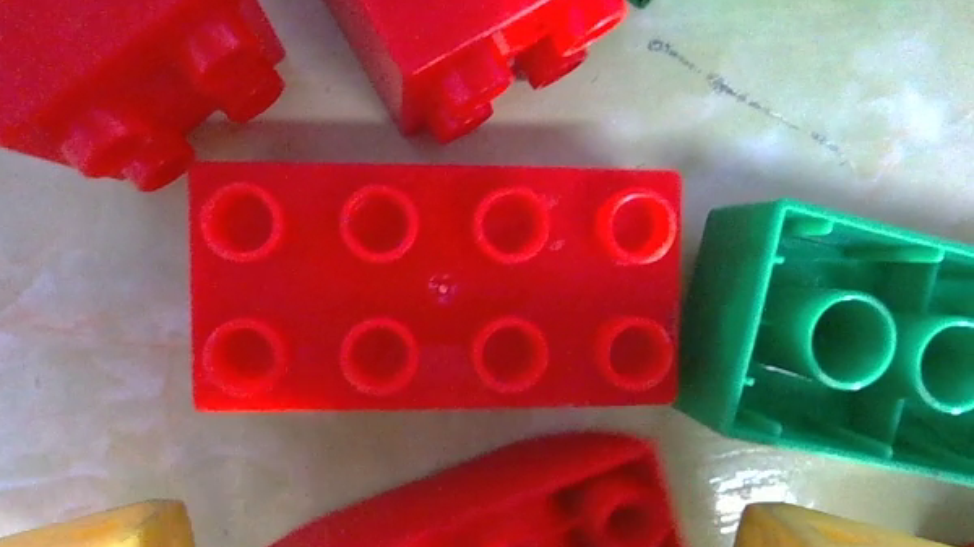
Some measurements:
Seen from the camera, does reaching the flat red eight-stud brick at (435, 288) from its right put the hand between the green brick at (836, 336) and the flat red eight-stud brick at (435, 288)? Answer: Yes
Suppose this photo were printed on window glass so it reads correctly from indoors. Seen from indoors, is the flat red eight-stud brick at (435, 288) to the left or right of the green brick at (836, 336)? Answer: Left
